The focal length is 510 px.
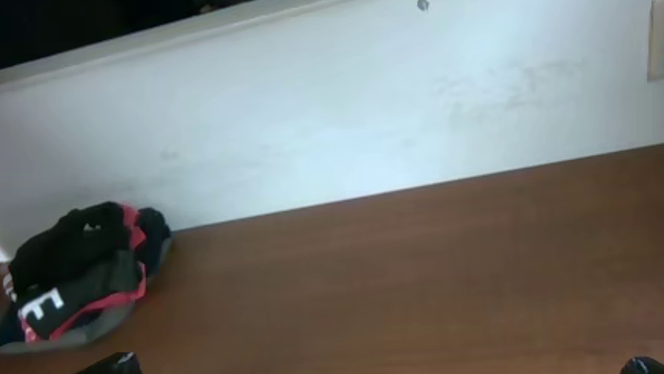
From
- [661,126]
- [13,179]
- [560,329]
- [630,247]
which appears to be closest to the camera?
[560,329]

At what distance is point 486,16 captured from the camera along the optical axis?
771mm

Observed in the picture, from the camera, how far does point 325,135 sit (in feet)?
3.04

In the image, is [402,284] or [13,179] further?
[13,179]

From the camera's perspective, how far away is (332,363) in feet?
2.23

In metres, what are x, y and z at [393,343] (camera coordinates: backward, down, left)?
(-0.675, 0.213, -0.084)

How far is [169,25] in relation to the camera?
0.90 meters

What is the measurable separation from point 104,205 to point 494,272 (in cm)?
71.7

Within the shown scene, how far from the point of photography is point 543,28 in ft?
2.52

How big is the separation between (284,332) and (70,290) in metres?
0.38

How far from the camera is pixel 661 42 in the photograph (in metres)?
0.74

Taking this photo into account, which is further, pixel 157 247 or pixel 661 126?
pixel 157 247

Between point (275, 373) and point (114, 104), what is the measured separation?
1.881 feet

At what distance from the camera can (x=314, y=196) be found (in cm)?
100.9

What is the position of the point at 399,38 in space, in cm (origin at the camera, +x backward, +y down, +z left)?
(-81.0, -24.0, -11.1)

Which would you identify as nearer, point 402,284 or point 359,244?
point 402,284

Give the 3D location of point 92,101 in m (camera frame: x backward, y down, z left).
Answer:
(-0.956, -0.154, 0.431)

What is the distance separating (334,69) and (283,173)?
23.8 cm

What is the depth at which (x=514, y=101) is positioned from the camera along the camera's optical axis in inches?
33.13

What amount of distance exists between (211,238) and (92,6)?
0.47m

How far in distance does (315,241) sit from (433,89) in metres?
0.34

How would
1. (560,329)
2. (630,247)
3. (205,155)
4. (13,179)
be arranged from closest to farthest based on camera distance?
(560,329) → (630,247) → (205,155) → (13,179)

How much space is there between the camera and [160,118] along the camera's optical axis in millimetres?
956
